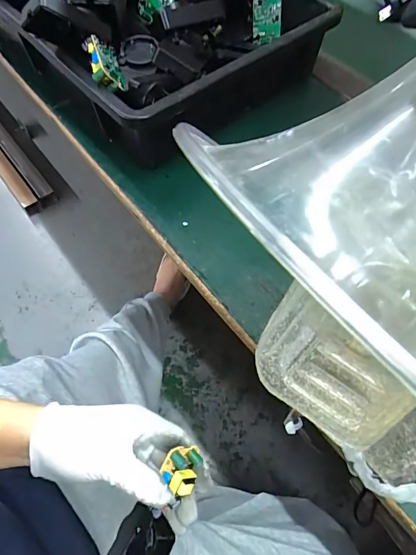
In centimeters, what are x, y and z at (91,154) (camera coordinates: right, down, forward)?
(-12.3, -13.1, 41.2)

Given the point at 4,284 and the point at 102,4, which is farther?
the point at 4,284

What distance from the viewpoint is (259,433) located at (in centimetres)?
94.0

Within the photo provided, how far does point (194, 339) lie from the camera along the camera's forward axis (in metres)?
1.027

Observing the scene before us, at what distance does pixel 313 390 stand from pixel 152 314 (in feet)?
2.596

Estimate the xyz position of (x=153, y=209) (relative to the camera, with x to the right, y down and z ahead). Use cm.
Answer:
(-5.3, -6.7, 37.8)

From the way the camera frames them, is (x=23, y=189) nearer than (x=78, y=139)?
No

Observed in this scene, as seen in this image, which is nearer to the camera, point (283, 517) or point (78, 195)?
point (283, 517)

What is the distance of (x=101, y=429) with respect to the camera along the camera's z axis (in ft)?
1.038

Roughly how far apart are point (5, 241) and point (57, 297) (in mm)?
293

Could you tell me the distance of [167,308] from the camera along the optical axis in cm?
101.1

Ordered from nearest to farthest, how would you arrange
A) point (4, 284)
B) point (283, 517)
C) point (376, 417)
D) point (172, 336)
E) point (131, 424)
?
point (376, 417) → point (131, 424) → point (283, 517) → point (172, 336) → point (4, 284)

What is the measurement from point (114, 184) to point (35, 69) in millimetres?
203

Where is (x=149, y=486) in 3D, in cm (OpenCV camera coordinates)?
(-4.3, 15.4, 28.6)

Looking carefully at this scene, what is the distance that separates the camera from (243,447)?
929 millimetres

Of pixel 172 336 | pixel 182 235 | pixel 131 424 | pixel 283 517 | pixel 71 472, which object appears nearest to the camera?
pixel 71 472

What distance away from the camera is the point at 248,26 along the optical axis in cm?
50.4

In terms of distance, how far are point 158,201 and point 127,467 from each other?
9.39 inches

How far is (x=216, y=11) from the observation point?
0.375 meters

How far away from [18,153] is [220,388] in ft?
3.458

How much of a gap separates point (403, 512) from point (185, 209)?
0.970 feet

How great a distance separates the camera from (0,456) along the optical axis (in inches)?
12.56

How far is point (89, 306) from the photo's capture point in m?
1.094
